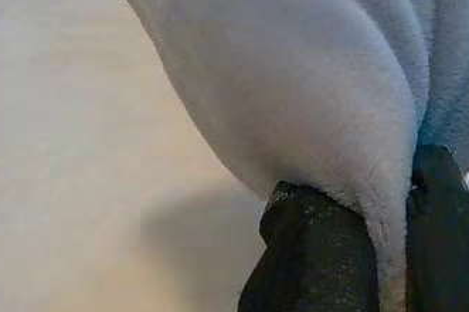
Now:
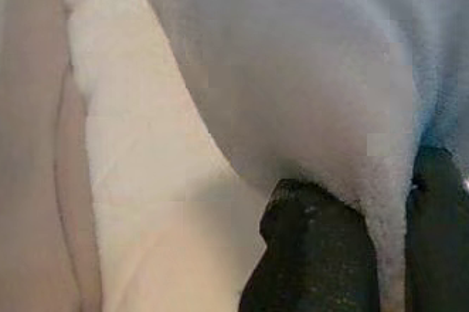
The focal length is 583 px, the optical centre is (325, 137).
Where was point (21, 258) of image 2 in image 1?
out of view
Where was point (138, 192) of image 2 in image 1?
out of view
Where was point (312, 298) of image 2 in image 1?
on the gripper
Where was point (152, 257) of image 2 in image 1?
out of view
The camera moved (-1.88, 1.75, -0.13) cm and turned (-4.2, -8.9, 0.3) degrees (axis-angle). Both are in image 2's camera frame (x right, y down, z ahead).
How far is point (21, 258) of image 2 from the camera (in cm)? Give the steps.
Same point in image 1: out of view, so can't triangulate
Estimated depth ≈ 35.1 cm
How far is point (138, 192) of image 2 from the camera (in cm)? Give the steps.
Same point in image 1: out of view, so can't triangulate
Estimated depth ≈ 42.4 cm
